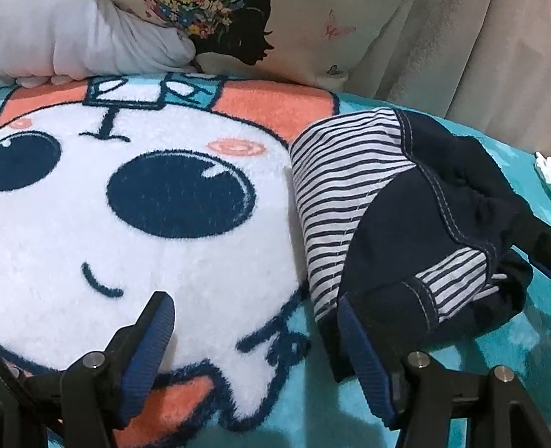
Along the depth axis, the surface at column 160, row 198 lies beyond the surface at column 241, row 366 by 62 mm.
The surface at column 305, row 438 lies at a distance from the surface at column 324, row 275 of about 81 mm.
Between the surface at column 418, row 174 and the surface at column 161, row 299, the one that comes first in depth is the surface at column 161, row 299.
The range from the camera to the surface at column 324, row 275 is 150 mm.
From the look of it, the surface at column 305, row 438 is 120 mm from the camera.
